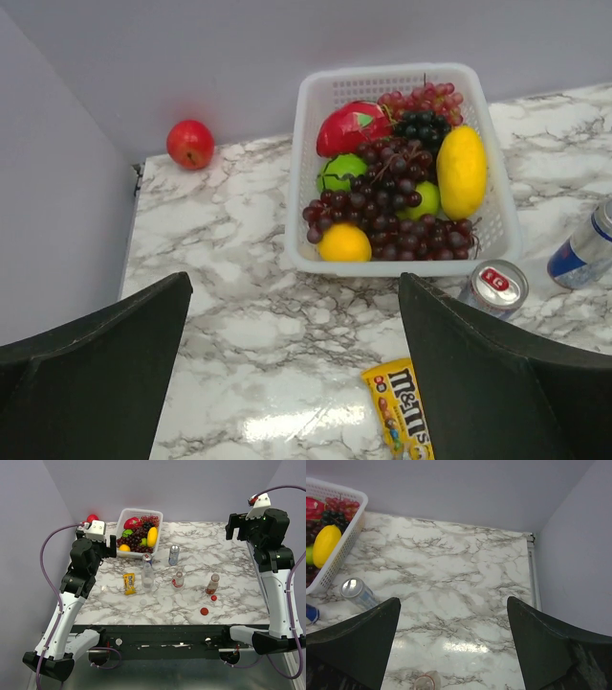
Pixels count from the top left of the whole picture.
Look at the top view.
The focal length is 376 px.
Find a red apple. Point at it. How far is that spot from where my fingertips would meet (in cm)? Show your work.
Where the fingertips would meet: pixel (292, 282), depth: about 14.9 cm
Red apple: pixel (191, 144), depth: about 61.3 cm
Forward = object depth - fingertip depth = 61.3 - 14.9 = 46.4 cm
Right of the fingertips: about -18.7 cm
Down from the fingertips: about -16.7 cm
Total distance = sqrt(forward^2 + right^2 + down^2) = sqrt(46.4^2 + (-18.7)^2 + (-16.7)^2) = 52.7 cm
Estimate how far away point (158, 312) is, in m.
0.121
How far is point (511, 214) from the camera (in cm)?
42.1
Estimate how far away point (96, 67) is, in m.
0.540
